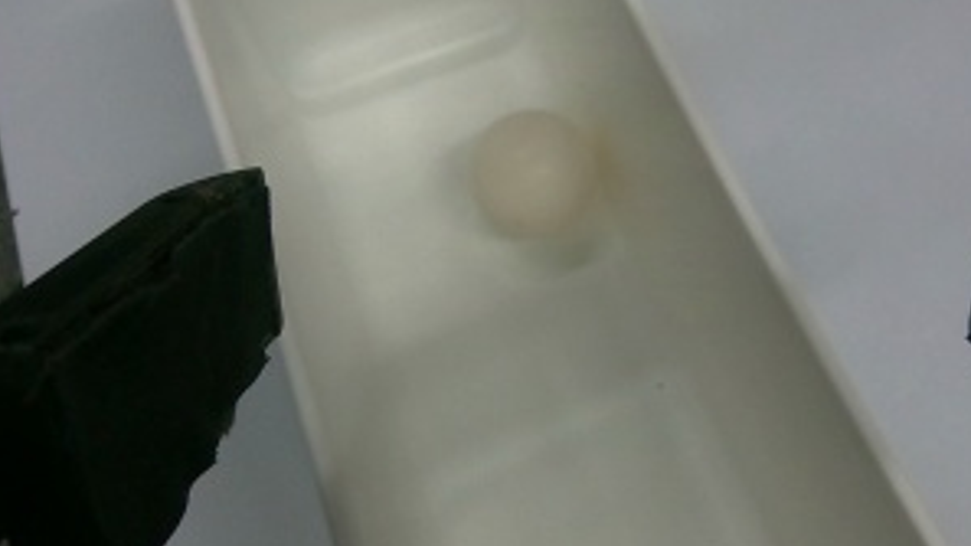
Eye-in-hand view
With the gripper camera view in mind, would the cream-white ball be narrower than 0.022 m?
no
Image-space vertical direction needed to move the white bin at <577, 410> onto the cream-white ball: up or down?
up
